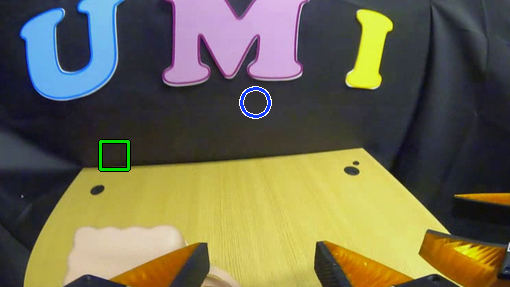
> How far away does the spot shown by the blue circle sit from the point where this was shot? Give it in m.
Approximately 0.559 m
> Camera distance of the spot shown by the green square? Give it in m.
Approximately 0.579 m
